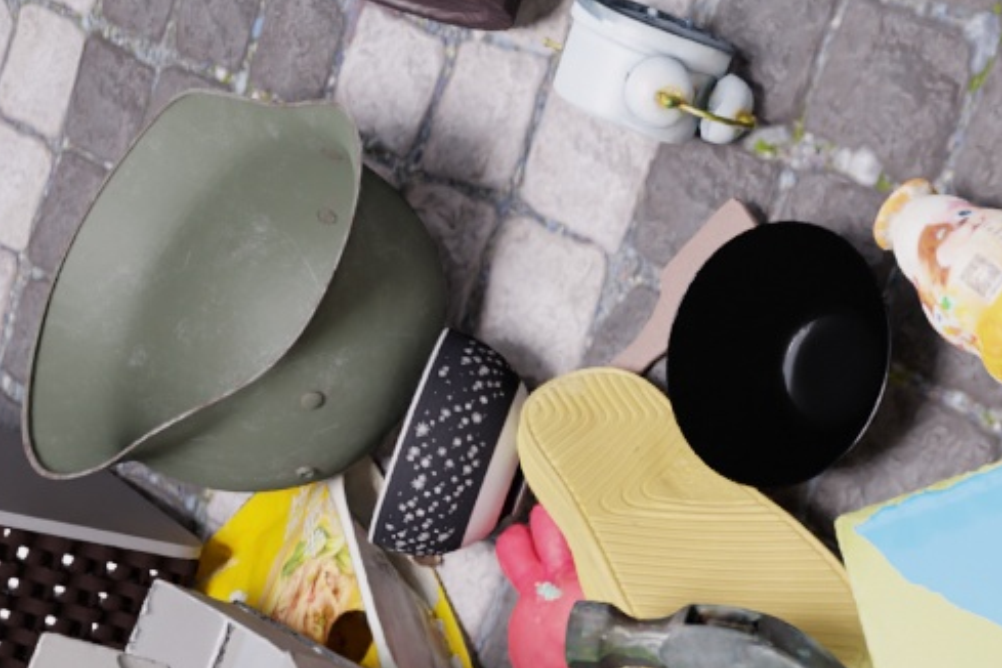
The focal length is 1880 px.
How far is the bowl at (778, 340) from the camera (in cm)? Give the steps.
Edges: (773, 222), (773, 492)
True size ~ 12.7 cm
Apparent size = 492 - 222 = 270 px
Depth = focal length * true size / apparent size = 1880 * 12.7 / 270 = 88.4 cm
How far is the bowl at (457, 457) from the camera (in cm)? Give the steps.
Edges: (496, 350), (401, 556)
True size ~ 11.9 cm
Apparent size = sqrt((496 - 401)**2 + (556 - 350)**2) = 227 px
Depth = focal length * true size / apparent size = 1880 * 11.9 / 227 = 98.6 cm
